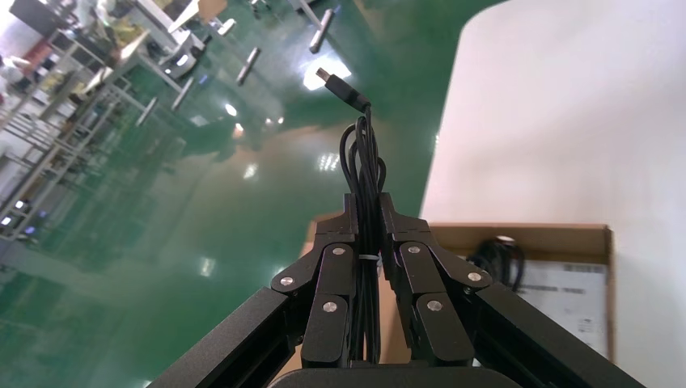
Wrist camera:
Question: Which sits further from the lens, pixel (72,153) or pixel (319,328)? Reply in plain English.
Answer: It's pixel (72,153).

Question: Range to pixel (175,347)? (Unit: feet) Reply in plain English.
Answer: Roughly 5.7 ft from the viewpoint.

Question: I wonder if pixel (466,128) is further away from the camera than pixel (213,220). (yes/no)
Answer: No

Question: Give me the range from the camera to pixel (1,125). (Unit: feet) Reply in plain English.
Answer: I'd estimate 13.9 ft.

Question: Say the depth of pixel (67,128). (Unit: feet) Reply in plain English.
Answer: Roughly 15.0 ft.

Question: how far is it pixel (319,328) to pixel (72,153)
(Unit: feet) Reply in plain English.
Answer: ~19.3 ft

